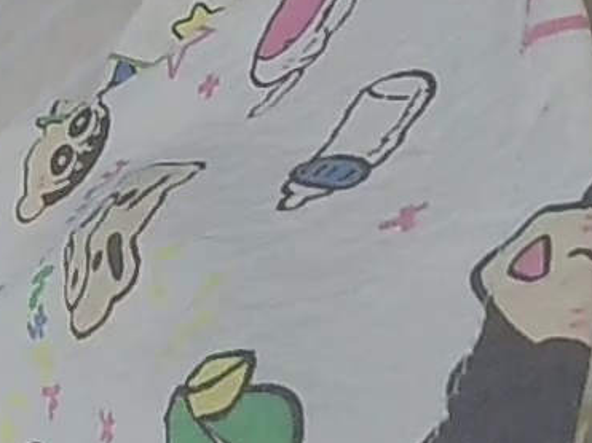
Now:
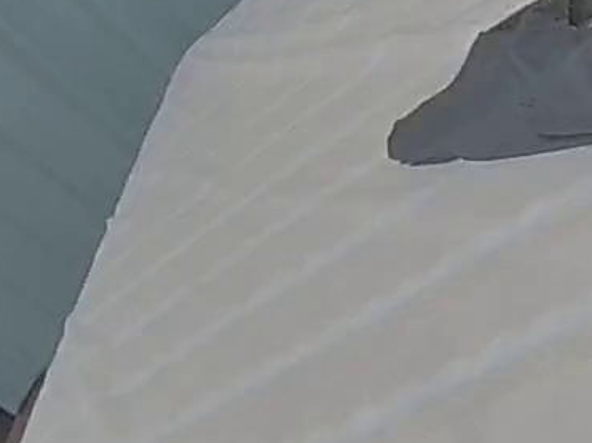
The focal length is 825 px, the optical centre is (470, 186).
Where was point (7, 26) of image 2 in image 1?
out of view
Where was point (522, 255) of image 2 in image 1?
out of view
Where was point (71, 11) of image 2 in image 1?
out of view
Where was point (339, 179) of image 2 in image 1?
out of view
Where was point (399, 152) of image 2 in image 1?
out of view
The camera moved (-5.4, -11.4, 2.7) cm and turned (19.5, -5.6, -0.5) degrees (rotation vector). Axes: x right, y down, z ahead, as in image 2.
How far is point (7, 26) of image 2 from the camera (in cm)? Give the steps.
Same point in image 1: out of view, so can't triangulate
Depth by eye ≈ 157.0 cm
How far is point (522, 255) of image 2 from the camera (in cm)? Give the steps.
Same point in image 1: out of view, so can't triangulate
Depth by eye ≈ 40.0 cm
